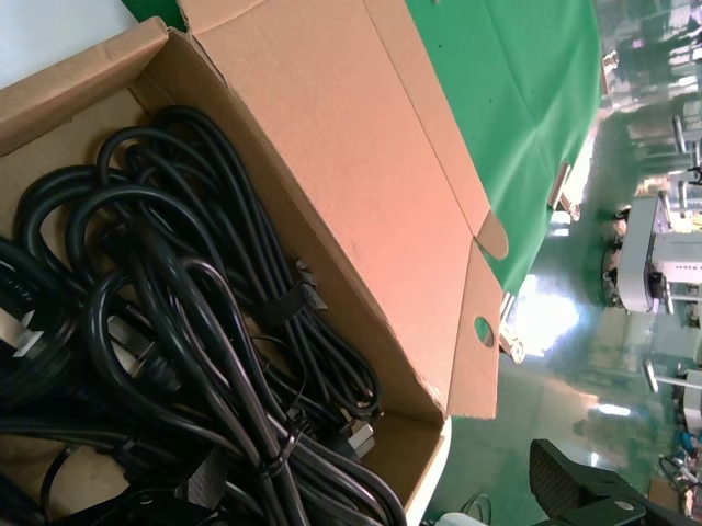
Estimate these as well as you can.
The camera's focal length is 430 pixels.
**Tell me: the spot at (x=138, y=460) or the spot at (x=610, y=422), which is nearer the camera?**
The spot at (x=138, y=460).

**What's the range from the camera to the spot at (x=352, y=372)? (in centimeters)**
About 22.6 centimeters.

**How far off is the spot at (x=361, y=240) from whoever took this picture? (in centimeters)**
About 21.4 centimeters.

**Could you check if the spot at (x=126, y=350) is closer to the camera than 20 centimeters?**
Yes.

